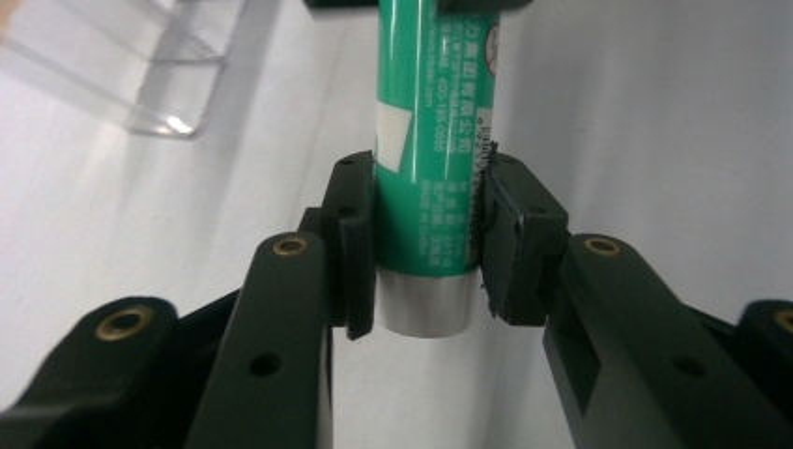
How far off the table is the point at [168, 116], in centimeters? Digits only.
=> 0.0
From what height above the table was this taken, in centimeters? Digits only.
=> 13.7
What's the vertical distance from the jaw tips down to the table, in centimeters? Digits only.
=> 3.9
